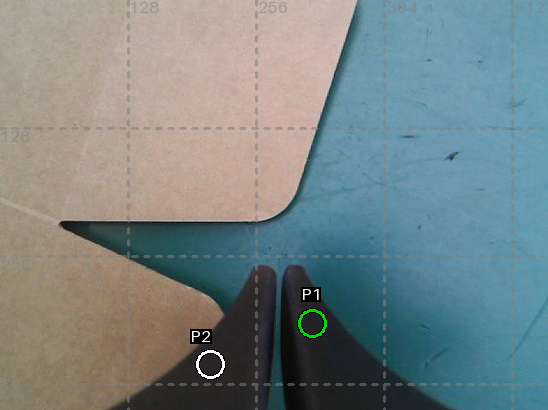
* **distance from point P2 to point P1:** 1.0 inches
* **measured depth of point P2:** 2.8 inches
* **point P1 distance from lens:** 3.4 inches
